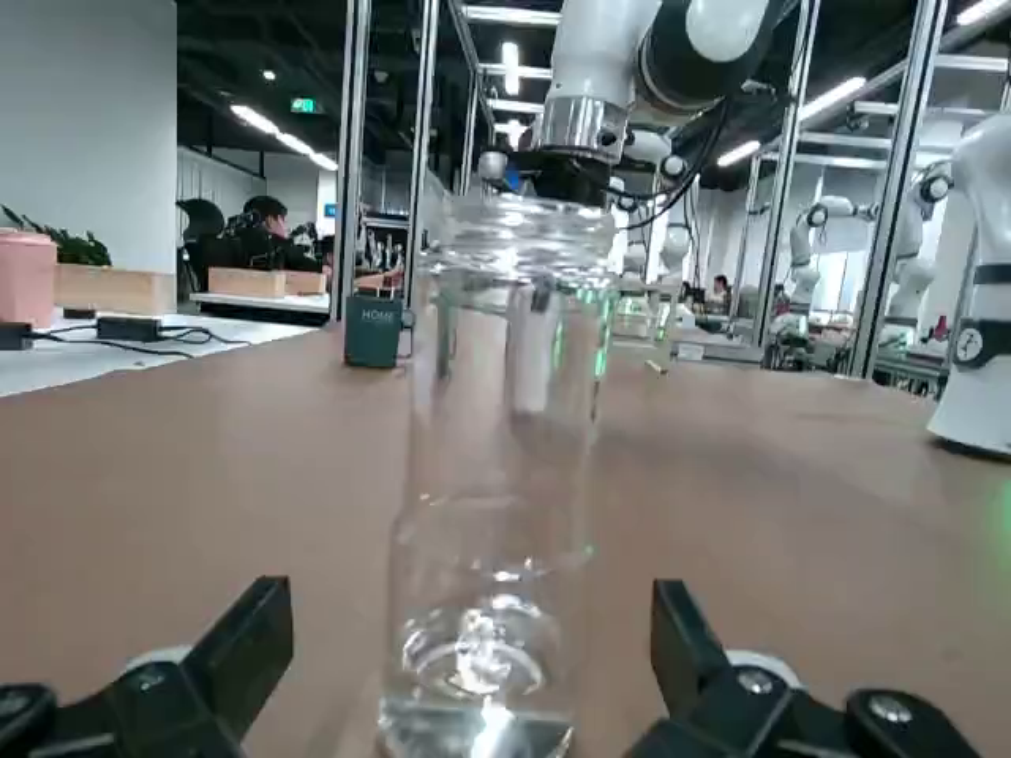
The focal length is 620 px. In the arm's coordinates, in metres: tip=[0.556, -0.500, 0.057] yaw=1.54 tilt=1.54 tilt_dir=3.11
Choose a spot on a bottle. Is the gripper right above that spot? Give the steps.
Bottle: at (498, 504)
Going straight down, the gripper lands at: (464, 726)
Gap right in the picture ≈ 0.005 m
Gap up in the picture ≈ 0.016 m
Picture right, in the arm's axes = (cos(yaw), sin(yaw)) = (cos(1.54), sin(1.54)) = (0.031, 1.000)
Picture up, in the arm's axes = (-sin(yaw), cos(yaw)) = (-1.000, 0.031)
Move = gap right × picture right + gap up × picture up = 0.005 × (0.031, 1.000) + 0.016 × (-1.000, 0.031) = (-0.016, 0.005) m
Target = tip + move = (0.556, -0.500) + (-0.016, 0.005) = (0.540, -0.495) m
Length of the move = √((-0.016)² + 0.005²) = 0.017 m
Lined up (within 0.02 m)? 0.017 < 0.02, so yes
